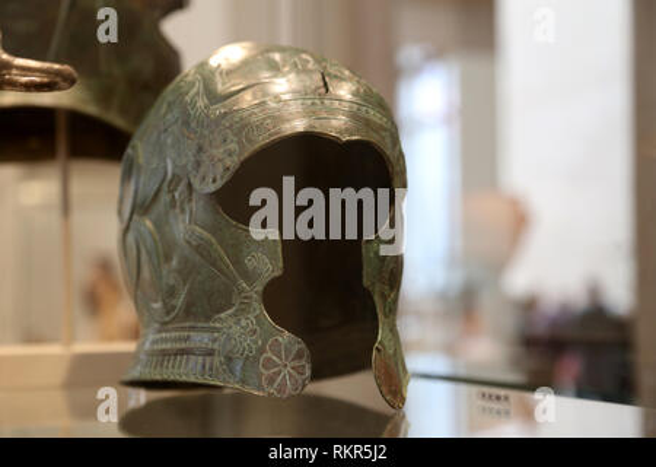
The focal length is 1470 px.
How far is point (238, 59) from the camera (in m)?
1.20
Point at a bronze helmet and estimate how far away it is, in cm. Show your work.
Location: (217, 247)
Edge pixels: (252, 43), (261, 393)
Span in the image = √((261 − 252)² + (393 − 43)²) = 350 px
Actual span ≈ 28.0 cm
Depth = focal length × actual span ÷ span in the image = 1470 × 28.0 ÷ 350 = 117.6 cm
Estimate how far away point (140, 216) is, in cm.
123.3
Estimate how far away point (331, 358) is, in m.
1.31
